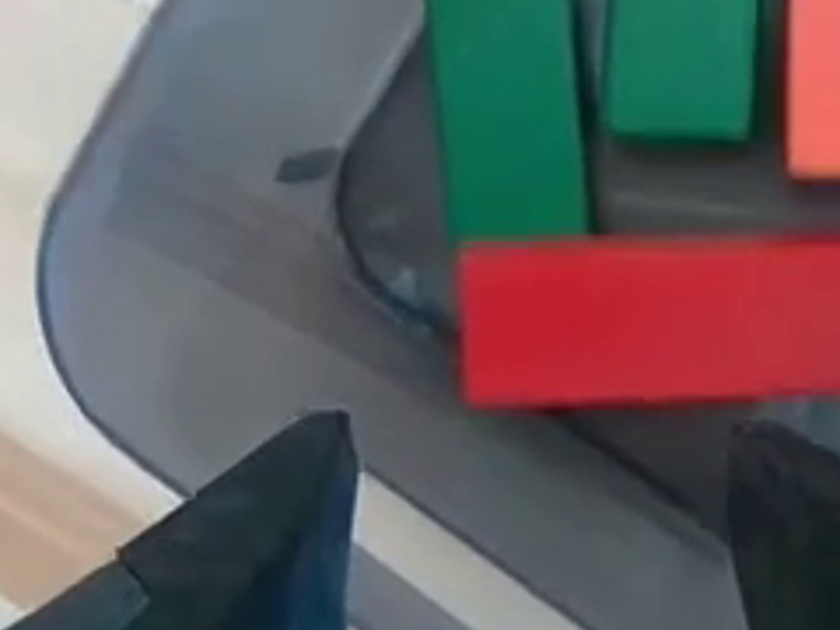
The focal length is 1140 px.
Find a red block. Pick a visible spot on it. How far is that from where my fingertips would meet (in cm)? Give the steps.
Where the fingertips would meet: at (544, 464), depth ~ 10.9 cm
Red block: at (610, 320), depth ~ 17.8 cm
Forward = object depth - fingertip depth = 17.8 - 10.9 = 6.9 cm
Right of the fingertips ~ 1.7 cm
Down from the fingertips ~ -1.1 cm
Straight-line distance = sqrt(forward**2 + right**2 + down**2) = sqrt(6.9**2 + 1.7**2 + (-1.1)**2) = 7.2 cm
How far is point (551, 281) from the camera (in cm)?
17.7
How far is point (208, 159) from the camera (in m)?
0.223
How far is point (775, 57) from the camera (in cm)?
18.6
